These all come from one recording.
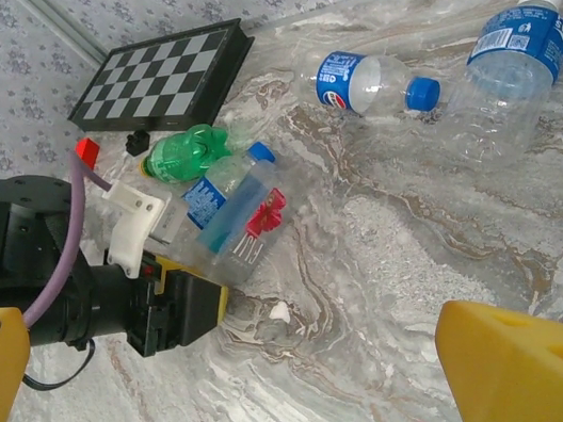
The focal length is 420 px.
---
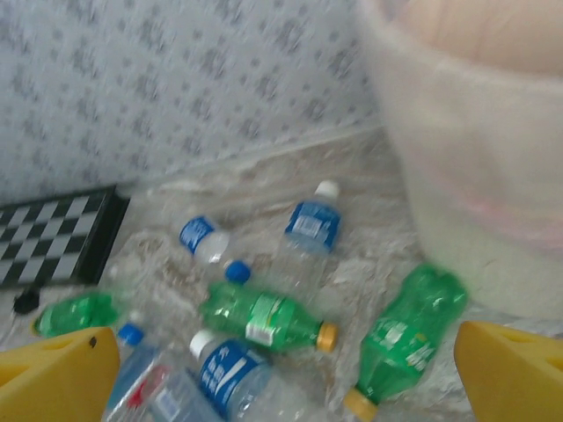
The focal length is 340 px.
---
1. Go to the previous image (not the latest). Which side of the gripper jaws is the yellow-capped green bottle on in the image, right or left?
Left
